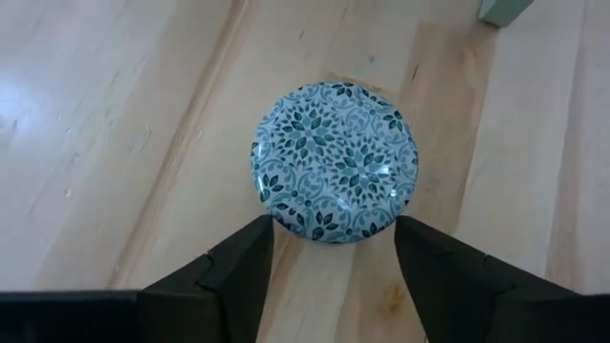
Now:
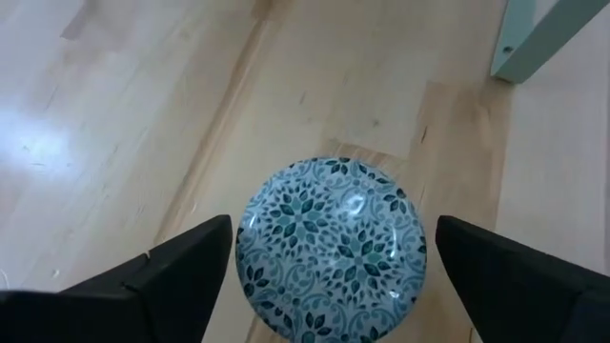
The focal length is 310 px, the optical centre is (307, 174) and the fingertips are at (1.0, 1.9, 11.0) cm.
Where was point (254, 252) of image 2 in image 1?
[268, 163]
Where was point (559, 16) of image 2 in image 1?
out of view
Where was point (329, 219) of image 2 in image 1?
[335, 134]
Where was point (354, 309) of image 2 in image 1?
[357, 208]
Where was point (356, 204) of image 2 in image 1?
[360, 122]
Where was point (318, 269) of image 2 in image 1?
[326, 176]
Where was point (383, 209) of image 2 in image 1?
[383, 127]
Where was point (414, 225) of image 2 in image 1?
[408, 141]
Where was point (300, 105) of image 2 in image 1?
[299, 41]
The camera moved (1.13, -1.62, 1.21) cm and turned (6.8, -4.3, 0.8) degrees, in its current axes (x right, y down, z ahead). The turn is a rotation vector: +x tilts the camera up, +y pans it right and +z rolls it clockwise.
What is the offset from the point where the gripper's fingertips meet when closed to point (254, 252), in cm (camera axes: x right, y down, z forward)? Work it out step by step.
Same point in image 1: (268, 163)
Lens distortion: small
Without the rotation = (268, 163) rotated by (-6.8, 4.3, -0.8) degrees = (292, 200)
Shift in y = 200 - 252 = -52 px
Pixels from centre = 200 - 174 = 26 px
Depth = (focal length * move down - pixels from centre * move ahead) / shift = (310 * (-1.62) - 26 * 1.21) / (-52) = (-502.2 - 31.46) / (-52) = -533.66 / (-52) = 10.3 cm
Right of the camera = (x - centre x) * depth / focal length = (254 - 307) * 10.3 / 310 = -1.8 cm
Down from the camera = (y - centre y) * depth / focal length = (252 - 174) * 10.3 / 310 = 2.6 cm
From the fingertips = (right, down, depth) - fingertips = (-1.8, 2.6, 10.3) - (1.0, 1.9, 11.0) = (-2.8, 0.7, -0.7) cm
Is that point where the fingertips would close? maybe
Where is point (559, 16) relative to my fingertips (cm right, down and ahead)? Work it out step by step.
Same point in image 1: out of view, so can't triangulate
Depth by eye ≈ 11.4 cm
Right of the camera ≈ 9.4 cm
Down from the camera ≈ -5.9 cm
From the fingertips = (right, down, depth) - fingertips = (9.4, -5.9, 11.4) - (1.0, 1.9, 11.0) = (8.4, -7.8, 0.4) cm
Is that point where the fingertips would close? no
